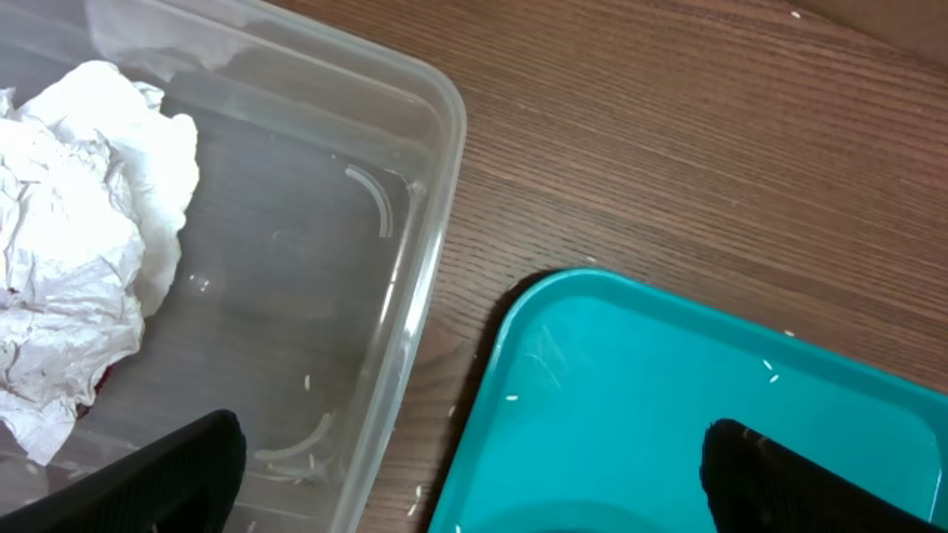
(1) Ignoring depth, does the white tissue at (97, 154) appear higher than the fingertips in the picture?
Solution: Yes.
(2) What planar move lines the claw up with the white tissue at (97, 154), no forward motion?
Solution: 146 mm left, 31 mm up.
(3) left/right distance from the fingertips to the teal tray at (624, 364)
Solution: 81 mm right.
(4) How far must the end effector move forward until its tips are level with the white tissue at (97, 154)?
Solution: ~113 mm.
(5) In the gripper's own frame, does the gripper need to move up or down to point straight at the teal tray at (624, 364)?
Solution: Down.
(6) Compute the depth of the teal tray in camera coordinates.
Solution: ~261 mm.
